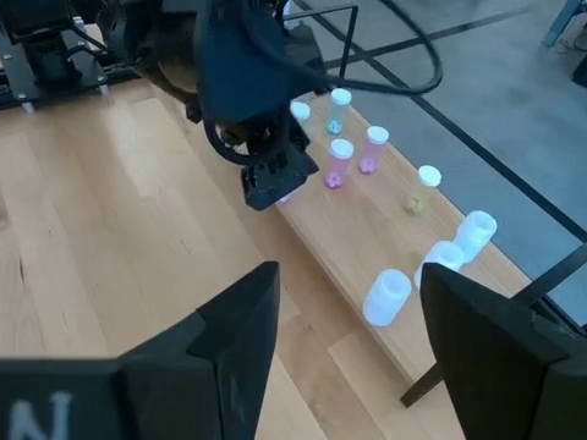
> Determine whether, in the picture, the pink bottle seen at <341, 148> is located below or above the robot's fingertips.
The pink bottle seen at <341, 148> appears above the robot's fingertips in the picture.
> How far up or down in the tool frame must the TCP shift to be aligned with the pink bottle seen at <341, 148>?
For the arm to point straight at the pink bottle seen at <341, 148>, its up/down shift in the end effector's frame is 1.4 inches down.
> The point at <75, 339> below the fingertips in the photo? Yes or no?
Yes.
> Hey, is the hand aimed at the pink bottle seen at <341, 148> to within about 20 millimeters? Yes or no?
no
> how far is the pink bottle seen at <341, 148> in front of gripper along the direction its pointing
14.2 inches more.
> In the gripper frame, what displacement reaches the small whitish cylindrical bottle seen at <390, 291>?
The gripper should go 2.3 inches right, 5.2 inches down and 8.2 inches forward.
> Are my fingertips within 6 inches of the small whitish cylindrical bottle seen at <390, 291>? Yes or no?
no
